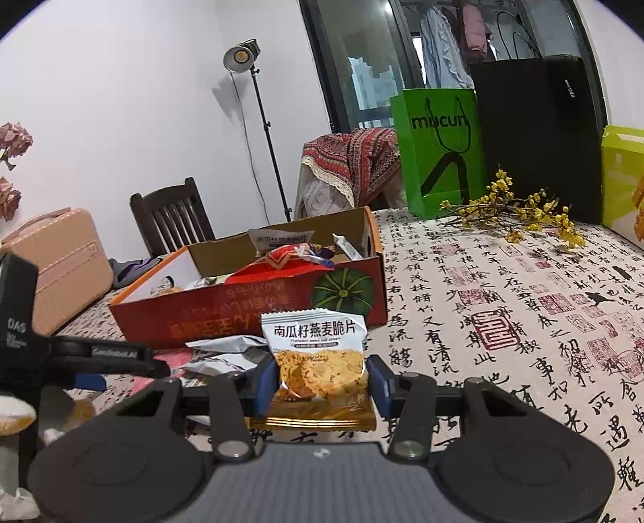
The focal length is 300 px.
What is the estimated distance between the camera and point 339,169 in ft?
3.77

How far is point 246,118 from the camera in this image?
1.62 meters

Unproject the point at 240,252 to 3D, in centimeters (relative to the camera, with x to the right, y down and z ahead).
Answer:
(-14.2, -6.7, 50.0)

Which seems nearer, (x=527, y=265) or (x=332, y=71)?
(x=527, y=265)

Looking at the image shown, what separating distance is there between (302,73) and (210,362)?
2.02m

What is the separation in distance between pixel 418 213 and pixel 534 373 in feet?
1.57

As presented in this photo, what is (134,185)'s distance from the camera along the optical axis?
915 millimetres

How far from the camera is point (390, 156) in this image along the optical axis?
1088mm

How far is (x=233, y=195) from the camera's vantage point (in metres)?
1.68

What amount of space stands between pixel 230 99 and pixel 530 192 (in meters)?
1.86

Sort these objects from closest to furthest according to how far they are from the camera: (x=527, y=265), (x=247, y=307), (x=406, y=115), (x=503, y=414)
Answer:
(x=503, y=414) < (x=247, y=307) < (x=527, y=265) < (x=406, y=115)

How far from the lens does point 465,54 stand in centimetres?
179.5

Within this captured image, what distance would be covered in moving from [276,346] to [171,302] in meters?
0.20

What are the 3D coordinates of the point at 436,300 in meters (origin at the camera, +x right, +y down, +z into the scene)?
(0.119, 0.010, 0.302)

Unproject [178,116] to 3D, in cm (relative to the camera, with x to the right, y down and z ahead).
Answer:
(-70.8, -85.9, 116.2)

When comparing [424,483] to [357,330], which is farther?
[357,330]

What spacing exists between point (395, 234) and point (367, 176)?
0.68 metres

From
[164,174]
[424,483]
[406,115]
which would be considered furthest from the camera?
[164,174]

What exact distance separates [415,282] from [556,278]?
0.18m

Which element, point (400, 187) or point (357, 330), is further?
point (400, 187)

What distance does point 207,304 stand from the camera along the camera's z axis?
284 mm

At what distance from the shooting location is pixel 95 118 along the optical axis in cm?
68.7

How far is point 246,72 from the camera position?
1472mm
